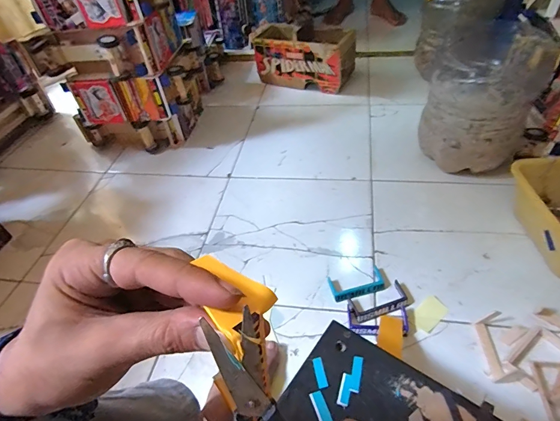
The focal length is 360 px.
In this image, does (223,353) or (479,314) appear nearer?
(223,353)

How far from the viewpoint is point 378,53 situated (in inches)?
56.29

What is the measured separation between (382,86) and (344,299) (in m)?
0.95

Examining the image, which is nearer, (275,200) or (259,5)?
(275,200)

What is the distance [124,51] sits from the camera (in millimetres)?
890

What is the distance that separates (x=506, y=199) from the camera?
0.82m

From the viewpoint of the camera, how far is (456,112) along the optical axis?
2.588 feet

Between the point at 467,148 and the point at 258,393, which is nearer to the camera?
the point at 258,393

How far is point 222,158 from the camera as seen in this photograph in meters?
1.09

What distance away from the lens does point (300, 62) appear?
124.8cm

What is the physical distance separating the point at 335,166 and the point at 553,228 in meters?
0.50

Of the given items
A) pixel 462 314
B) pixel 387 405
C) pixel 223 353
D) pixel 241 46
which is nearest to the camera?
pixel 223 353

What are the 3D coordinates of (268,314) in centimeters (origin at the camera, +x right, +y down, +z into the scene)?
(-2.2, 20.5, 70.5)

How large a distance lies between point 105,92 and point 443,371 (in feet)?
3.37

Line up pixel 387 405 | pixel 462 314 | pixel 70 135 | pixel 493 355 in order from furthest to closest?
pixel 70 135
pixel 462 314
pixel 493 355
pixel 387 405

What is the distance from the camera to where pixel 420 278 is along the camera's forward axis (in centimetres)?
71.9

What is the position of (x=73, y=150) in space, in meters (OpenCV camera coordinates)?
(-0.682, -0.199, 1.184)

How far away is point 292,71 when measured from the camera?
128.6cm

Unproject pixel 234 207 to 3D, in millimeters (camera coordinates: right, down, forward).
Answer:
(-119, -9, 938)

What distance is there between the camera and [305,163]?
3.291ft

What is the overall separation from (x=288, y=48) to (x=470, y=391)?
43.38 inches

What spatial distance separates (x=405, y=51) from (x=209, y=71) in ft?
2.51

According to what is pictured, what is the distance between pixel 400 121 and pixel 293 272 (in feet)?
2.08
